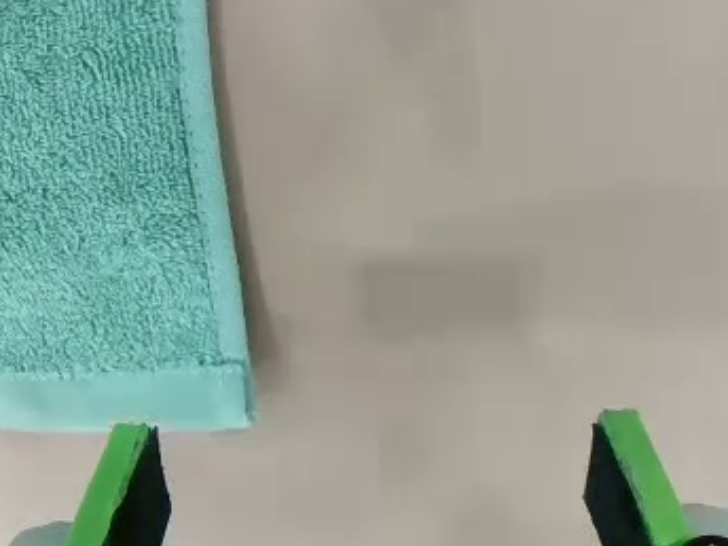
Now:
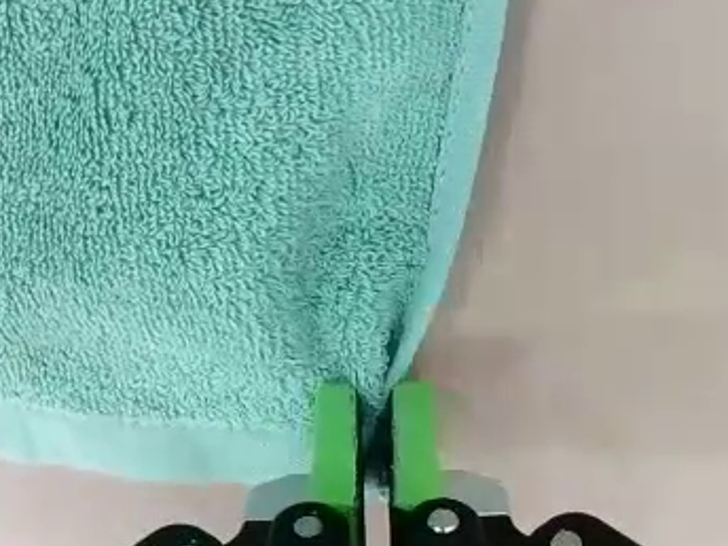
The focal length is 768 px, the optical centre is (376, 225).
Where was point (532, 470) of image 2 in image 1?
[295, 404]
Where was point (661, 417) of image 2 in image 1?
[395, 356]
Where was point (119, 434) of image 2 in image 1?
out of view
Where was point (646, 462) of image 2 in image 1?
[394, 396]
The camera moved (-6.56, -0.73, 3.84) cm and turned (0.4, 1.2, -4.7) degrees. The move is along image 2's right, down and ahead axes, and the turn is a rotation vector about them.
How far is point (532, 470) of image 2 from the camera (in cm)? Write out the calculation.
Match in image 1: (295, 404)
Lens distortion: too large to triangulate
Depth ≈ 16.6 cm
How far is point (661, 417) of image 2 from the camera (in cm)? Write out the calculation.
Match in image 1: (395, 356)
Lens distortion: too large to triangulate
Depth ≈ 16.0 cm
